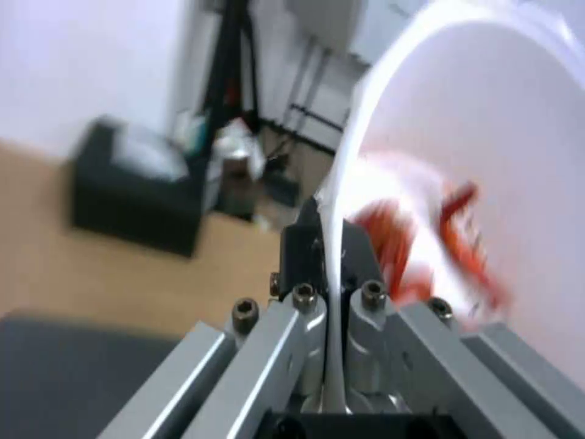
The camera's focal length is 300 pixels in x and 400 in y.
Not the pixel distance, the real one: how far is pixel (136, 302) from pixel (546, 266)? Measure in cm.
48.3 cm
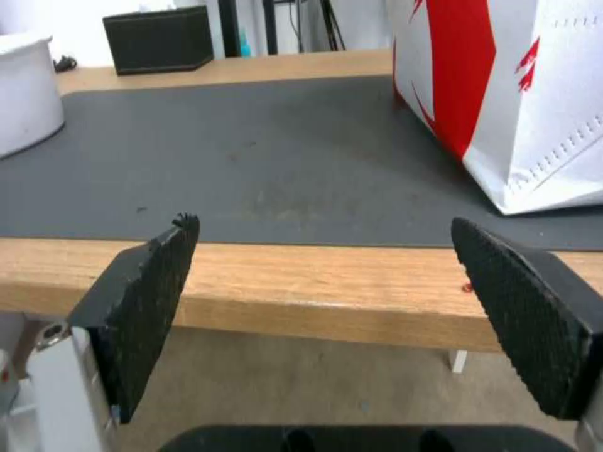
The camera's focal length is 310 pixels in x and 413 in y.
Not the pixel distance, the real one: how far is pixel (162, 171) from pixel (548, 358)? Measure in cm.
34.8 cm
